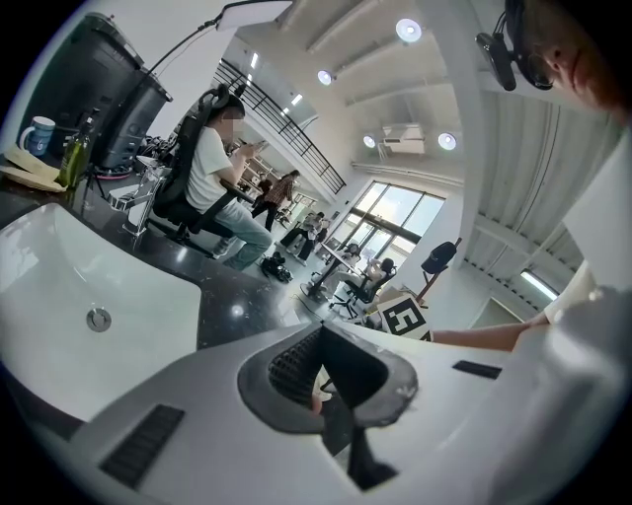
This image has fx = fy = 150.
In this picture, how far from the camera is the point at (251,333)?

Roughly 0.29 metres.

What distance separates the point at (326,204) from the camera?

7.21 metres from the camera.

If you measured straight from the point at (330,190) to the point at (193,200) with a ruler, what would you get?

Estimated: 6.66 metres.

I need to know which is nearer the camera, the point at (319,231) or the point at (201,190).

Closer: the point at (201,190)

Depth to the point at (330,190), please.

The camera is 6.80 metres from the point at (330,190).

